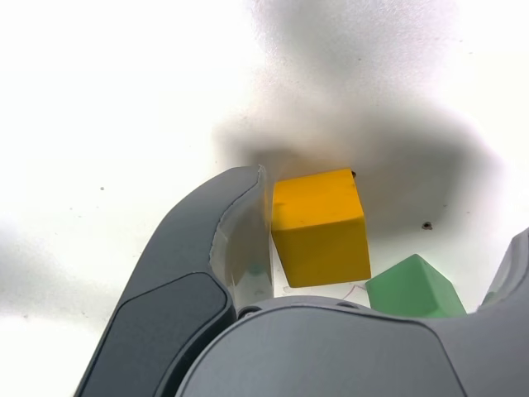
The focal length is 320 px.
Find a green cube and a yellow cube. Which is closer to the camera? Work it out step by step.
Green cube: pixel (410, 289), depth: about 18.7 cm
Yellow cube: pixel (318, 223), depth: about 13.5 cm
Comparison: 13.5 < 18.7
Closer to the camera: yellow cube
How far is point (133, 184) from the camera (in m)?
0.181
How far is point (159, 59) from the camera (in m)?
0.140
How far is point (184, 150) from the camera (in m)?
0.166
